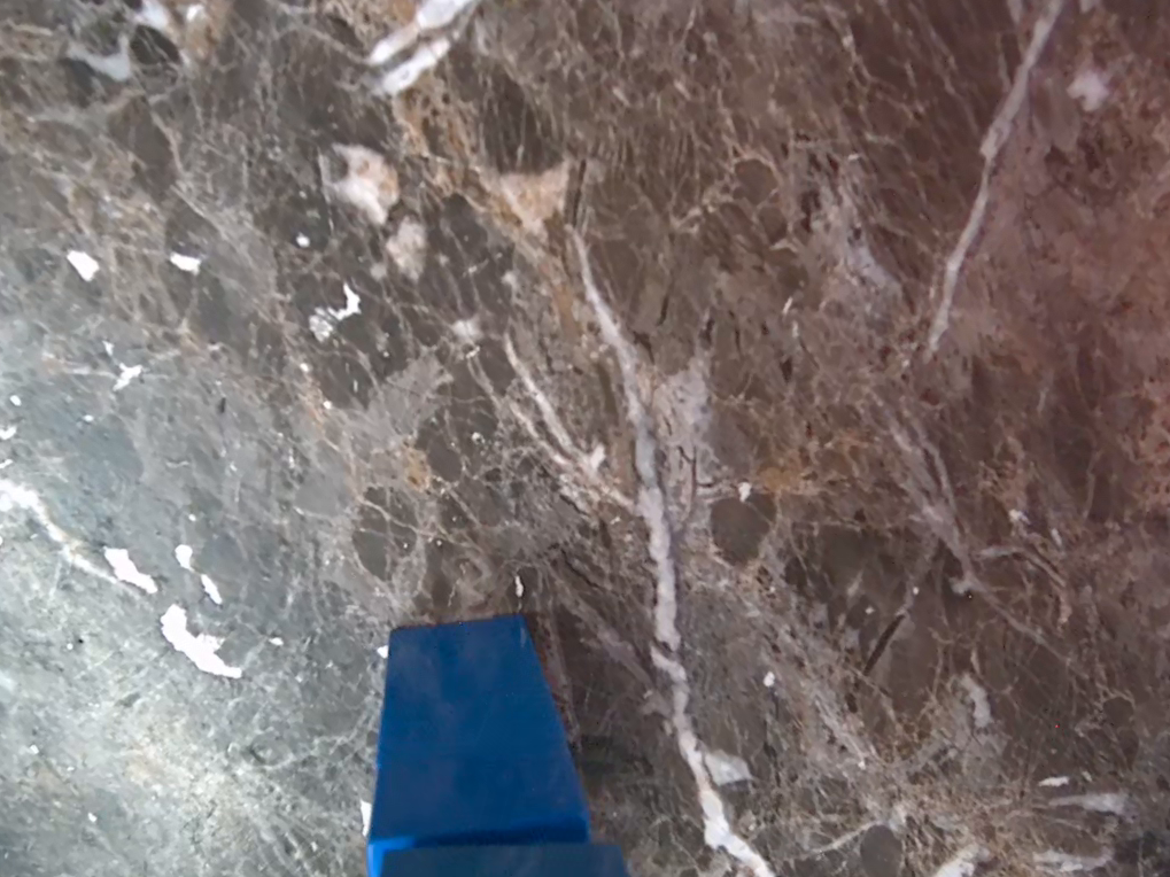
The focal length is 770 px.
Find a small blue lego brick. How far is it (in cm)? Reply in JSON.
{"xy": [477, 778], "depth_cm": 12.4}
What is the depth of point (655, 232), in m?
0.168
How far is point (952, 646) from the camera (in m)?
0.198
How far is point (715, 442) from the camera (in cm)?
18.0
